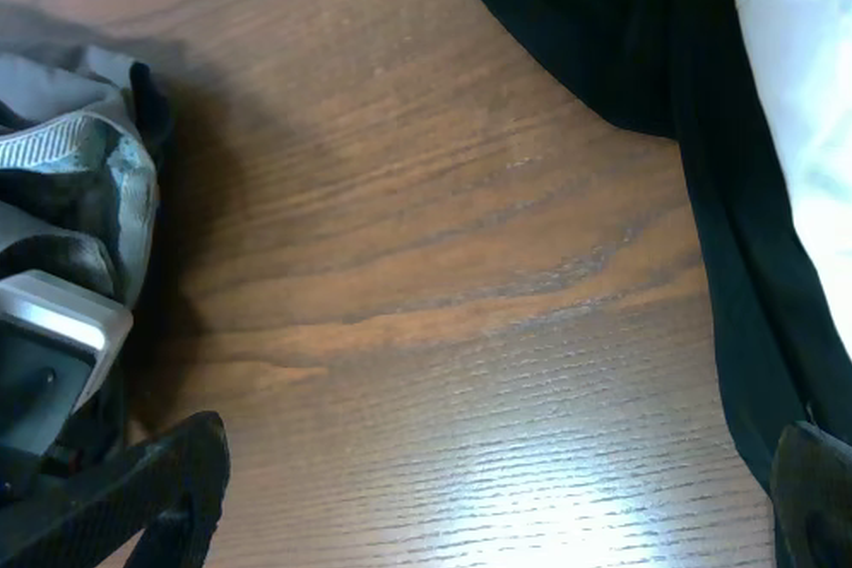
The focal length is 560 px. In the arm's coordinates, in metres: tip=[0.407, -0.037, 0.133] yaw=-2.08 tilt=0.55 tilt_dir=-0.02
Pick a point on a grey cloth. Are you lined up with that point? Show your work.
Grey cloth: at (55, 161)
Spot straight below the gripper: (597, 359)
Error right in the picture: about -0.217 m
Error up in the picture: about 0.081 m
Picture right, in the arm's axes = (cos(yaw), sin(yaw)) = (cos(-2.08), sin(-2.08)) = (-0.487, -0.873)
Picture up, in the arm's axes = (-sin(yaw), cos(yaw)) = (0.873, -0.487)
Move = error right * picture right + error up * picture up = -0.217 * (-0.487, -0.873) + 0.081 * (0.873, -0.487) = (0.176, 0.150) m
New position = tip + move = (0.407, -0.037) + (0.176, 0.150) = (0.583, 0.113) m
Distance to move = sqrt(0.176^2 + 0.150^2) = 0.231 m
Lined up (within 0.02 m)? 0.231 >= 0.02, so no
